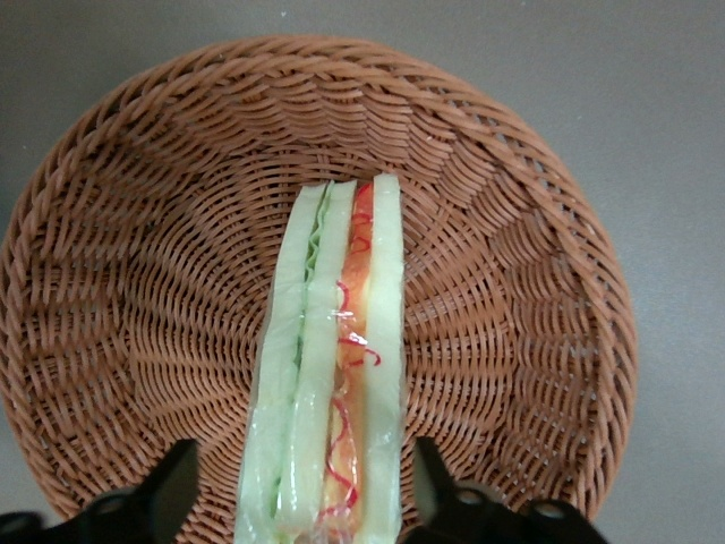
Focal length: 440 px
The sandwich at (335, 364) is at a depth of 14.4 centimeters.
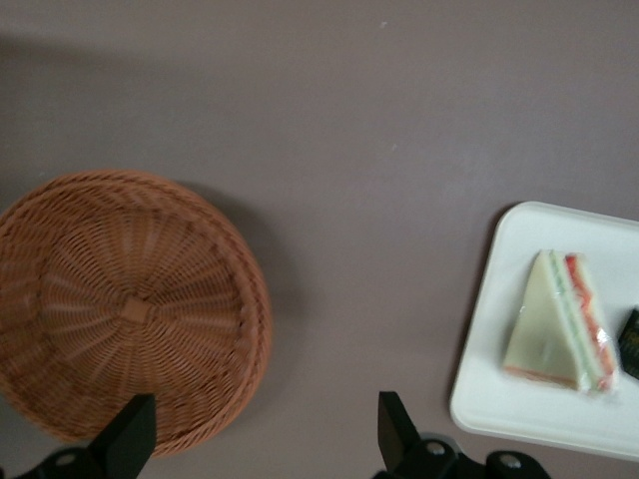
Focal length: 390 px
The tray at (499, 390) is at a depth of 44.3 centimeters.
